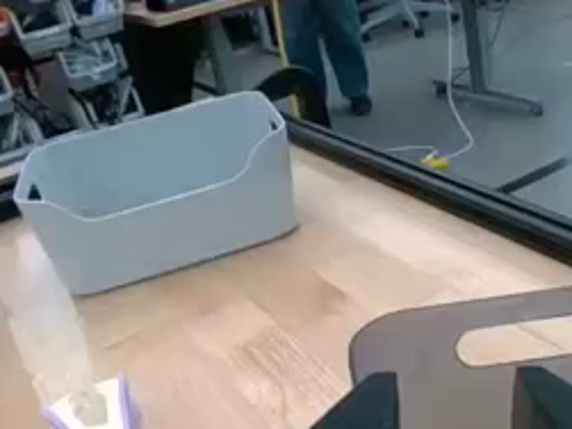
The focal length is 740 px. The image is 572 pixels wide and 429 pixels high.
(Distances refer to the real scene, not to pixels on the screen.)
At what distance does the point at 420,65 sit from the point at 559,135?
56.01 inches

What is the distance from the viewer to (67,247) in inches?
20.95

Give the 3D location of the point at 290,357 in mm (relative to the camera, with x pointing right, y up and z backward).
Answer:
(3, -81, -420)

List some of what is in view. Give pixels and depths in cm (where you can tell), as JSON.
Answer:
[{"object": "pale blue bin", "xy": [162, 188]}, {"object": "purple-white stapler remover", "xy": [99, 423], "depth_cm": 38.7}]

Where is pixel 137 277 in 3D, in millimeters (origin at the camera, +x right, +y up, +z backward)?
(-105, -46, -550)

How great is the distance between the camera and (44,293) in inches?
22.60

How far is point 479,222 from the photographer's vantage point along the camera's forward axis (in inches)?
19.85

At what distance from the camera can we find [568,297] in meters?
0.267

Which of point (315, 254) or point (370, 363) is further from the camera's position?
point (315, 254)

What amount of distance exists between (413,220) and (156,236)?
0.605 feet

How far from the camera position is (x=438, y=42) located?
172.22 inches

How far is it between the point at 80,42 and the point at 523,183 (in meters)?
1.461

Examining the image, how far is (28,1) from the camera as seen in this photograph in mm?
2231

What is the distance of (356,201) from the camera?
59.1 cm

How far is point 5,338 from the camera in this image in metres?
0.525

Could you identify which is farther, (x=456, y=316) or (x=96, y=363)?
(x=96, y=363)

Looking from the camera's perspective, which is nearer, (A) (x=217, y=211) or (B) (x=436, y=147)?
(A) (x=217, y=211)

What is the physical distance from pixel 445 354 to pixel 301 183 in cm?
38.8
